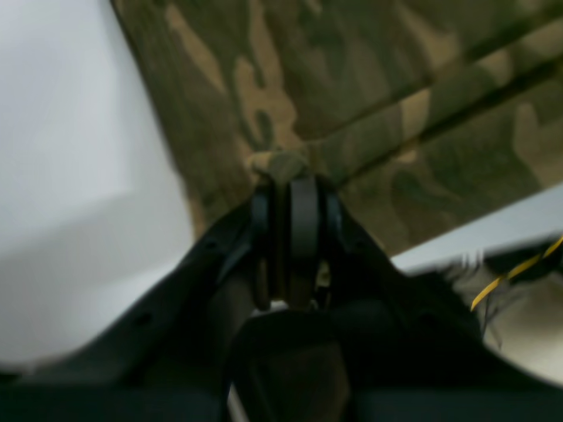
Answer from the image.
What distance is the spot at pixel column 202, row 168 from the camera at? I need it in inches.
Around 7.6 in

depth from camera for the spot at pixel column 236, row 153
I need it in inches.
Around 7.2 in

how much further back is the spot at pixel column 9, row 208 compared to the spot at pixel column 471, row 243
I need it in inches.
Around 1.2 in

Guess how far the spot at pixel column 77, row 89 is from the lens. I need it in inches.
Around 7.7 in

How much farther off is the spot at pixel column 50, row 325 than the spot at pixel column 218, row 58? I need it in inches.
Around 2.9 in

